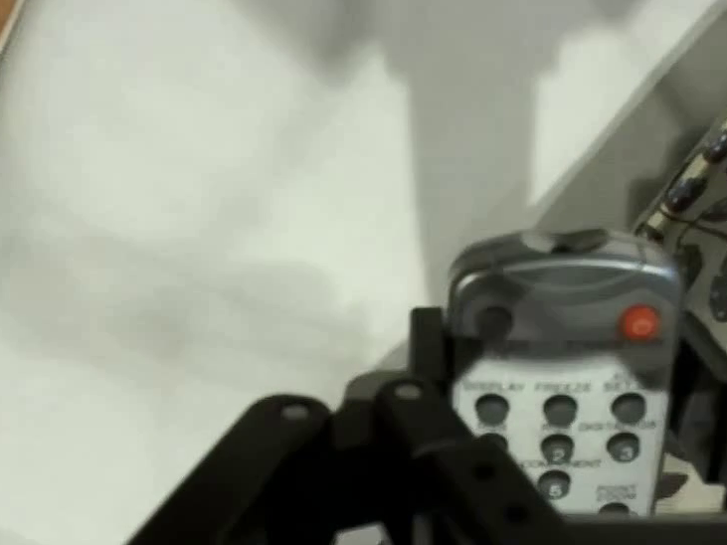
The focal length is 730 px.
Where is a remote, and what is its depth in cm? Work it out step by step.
Position in the image: (564, 299)
Endpoints: (455, 358), (669, 379)
Span in pixels = sqrt((669 - 455)^2 + (379 - 358)^2) = 215 px
Actual span ≈ 4.3 cm
Depth = focal length * actual span / span in pixels = 730 * 4.3 / 215 = 14.6 cm
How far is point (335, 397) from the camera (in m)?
0.342
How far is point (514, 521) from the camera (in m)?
0.087
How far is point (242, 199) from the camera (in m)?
0.302
